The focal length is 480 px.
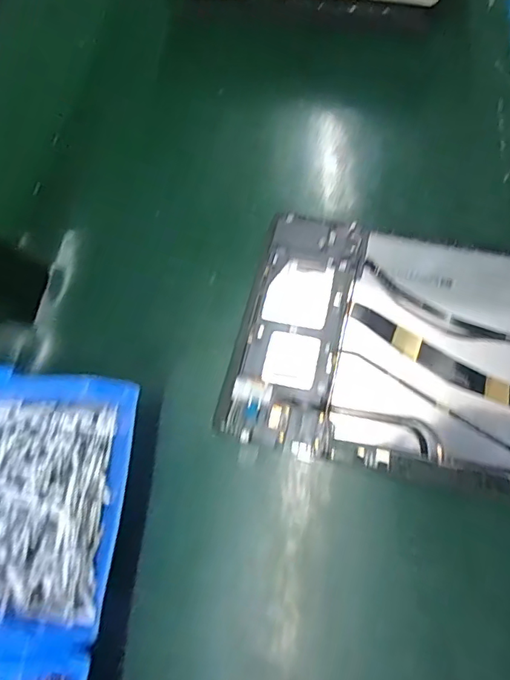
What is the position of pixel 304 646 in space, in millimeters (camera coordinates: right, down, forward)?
(34, 159, 306)

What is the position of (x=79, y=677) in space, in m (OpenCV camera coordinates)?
(-0.075, 0.149, 0.288)

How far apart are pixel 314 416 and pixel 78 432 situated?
0.146m

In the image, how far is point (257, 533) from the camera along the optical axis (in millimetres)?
324

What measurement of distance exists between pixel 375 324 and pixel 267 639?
183 mm

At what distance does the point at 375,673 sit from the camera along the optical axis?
0.980ft

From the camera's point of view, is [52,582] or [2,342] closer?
[52,582]

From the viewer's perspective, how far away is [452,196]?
33.7cm

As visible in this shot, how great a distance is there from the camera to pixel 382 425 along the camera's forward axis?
29.6cm

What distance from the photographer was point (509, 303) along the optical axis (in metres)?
0.294

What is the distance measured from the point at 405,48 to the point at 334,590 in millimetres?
425

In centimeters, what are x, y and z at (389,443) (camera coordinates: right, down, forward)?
(8.3, 5.6, 29.2)

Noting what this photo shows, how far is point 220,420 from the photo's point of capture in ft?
1.020

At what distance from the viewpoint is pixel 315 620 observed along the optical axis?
30.7 centimetres

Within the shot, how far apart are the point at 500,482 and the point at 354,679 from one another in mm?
130

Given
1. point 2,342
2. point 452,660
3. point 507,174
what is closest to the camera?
point 452,660

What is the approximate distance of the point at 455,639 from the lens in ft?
0.957

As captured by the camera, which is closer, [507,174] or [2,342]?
[507,174]

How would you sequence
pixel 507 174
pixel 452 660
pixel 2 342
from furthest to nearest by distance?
pixel 2 342, pixel 507 174, pixel 452 660

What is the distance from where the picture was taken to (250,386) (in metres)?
0.314

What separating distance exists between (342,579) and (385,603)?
26mm

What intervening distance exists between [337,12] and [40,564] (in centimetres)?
44.8
